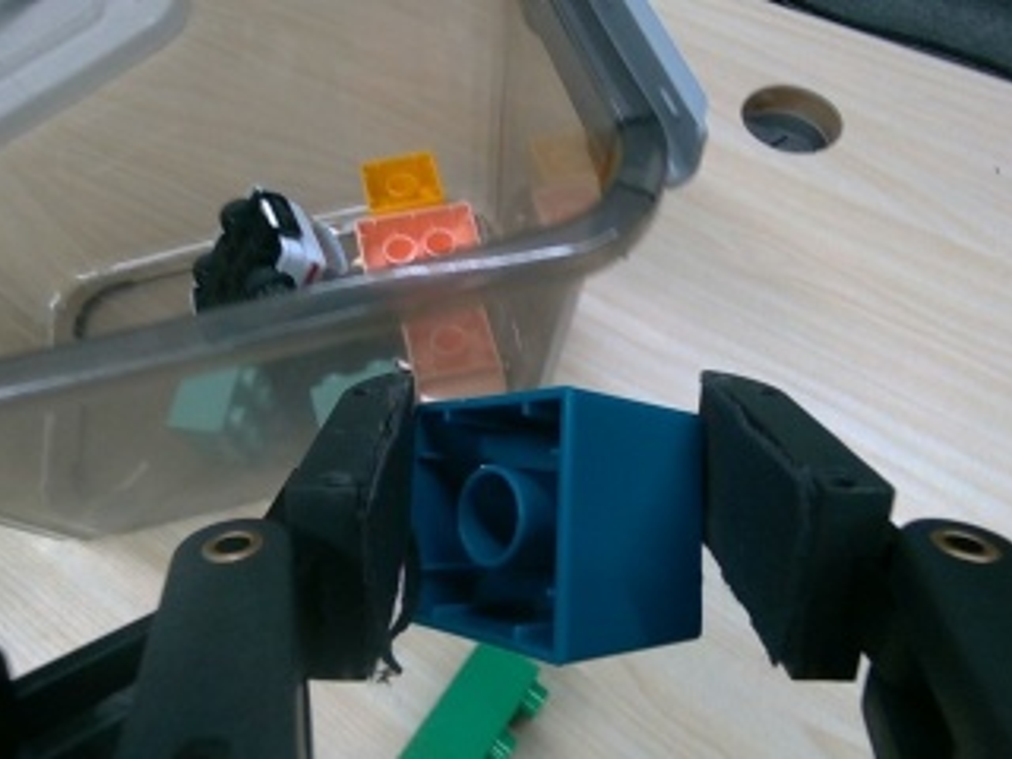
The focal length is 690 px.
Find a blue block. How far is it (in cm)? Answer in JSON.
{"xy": [558, 485], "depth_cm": 8.9}
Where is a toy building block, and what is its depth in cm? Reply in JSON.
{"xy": [400, 178], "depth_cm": 29.4}
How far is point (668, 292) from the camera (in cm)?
29.5
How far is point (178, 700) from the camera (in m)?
0.049
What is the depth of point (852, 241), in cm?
30.7
